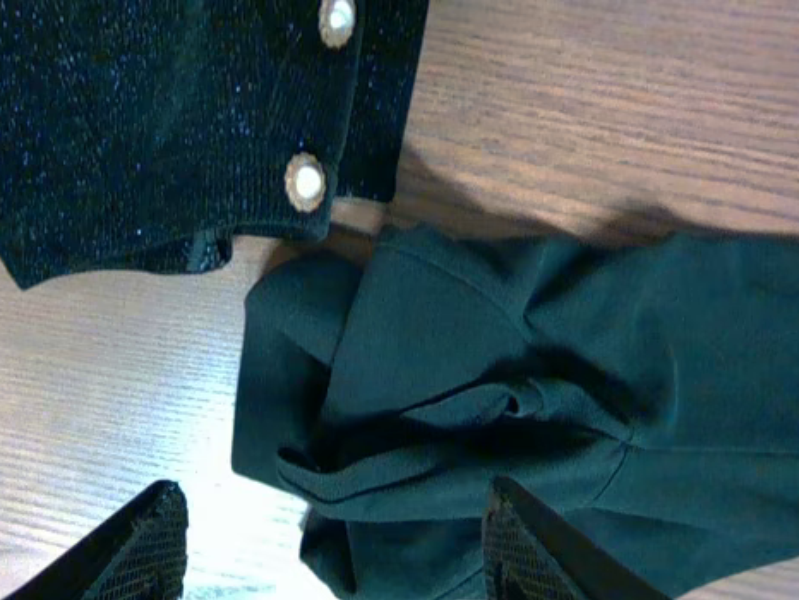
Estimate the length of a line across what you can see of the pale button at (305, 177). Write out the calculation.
Actual span ≈ 2.4 cm
Edge pixels: (305, 153), (305, 211)
Span in the image = 211 − 153 = 58 px
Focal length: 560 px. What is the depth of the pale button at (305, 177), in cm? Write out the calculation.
Depth = focal length × actual span / span in the image = 560 × 2.4 / 58 = 23.2 cm
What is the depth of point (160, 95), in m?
0.24
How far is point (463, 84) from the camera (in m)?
0.29
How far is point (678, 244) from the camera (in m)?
0.28
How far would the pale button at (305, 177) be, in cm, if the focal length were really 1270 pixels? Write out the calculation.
Depth = focal length × actual span / span in the image = 1270 × 2.4 / 58 = 52.6 cm
